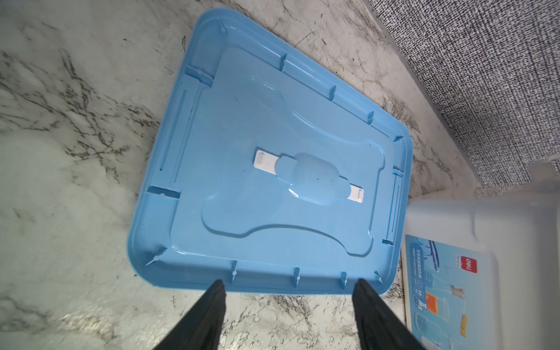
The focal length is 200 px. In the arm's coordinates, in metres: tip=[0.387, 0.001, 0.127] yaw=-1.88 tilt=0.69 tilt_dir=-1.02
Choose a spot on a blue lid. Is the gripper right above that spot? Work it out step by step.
Blue lid: at (273, 166)
Going straight down, the gripper lands at: (231, 238)
Error right in the picture ≈ 0.045 m
Error up in the picture ≈ 0.069 m
Picture right, in the arm's axes = (cos(yaw), sin(yaw)) = (cos(-1.88), sin(-1.88)) = (-0.304, -0.953)
Picture up, in the arm's axes = (-sin(yaw), cos(yaw)) = (0.953, -0.304)
Move = error right · picture right + error up · picture up = 0.045 · (-0.304, -0.953) + 0.069 · (0.953, -0.304) = (0.052, -0.064) m
Target = tip + move = (0.387, 0.001) + (0.052, -0.064) = (0.439, -0.063) m
Length of the move = √(0.052² + (-0.064)²) = 0.082 m
Lined up (within 0.02 m)? 0.082 ≥ 0.02, so no
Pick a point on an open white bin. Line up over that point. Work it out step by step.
Open white bin: at (472, 230)
Going straight down, the gripper lands at: (231, 238)
Error right in the picture ≈ 0.256 m
Error up in the picture ≈ -0.001 m
Picture right, in the arm's axes = (cos(yaw), sin(yaw)) = (cos(-1.88), sin(-1.88)) = (-0.304, -0.953)
Picture up, in the arm's axes = (-sin(yaw), cos(yaw)) = (0.953, -0.304)
Move = error right · picture right + error up · picture up = 0.256 · (-0.304, -0.953) + (-0.001) · (0.953, -0.304) = (-0.079, -0.244) m
Target = tip + move = (0.387, 0.001) + (-0.079, -0.244) = (0.308, -0.243) m
Length of the move = √((-0.079)² + (-0.244)²) = 0.256 m
Lined up before moving (within 0.02 m)? 0.256 ≥ 0.02, so no
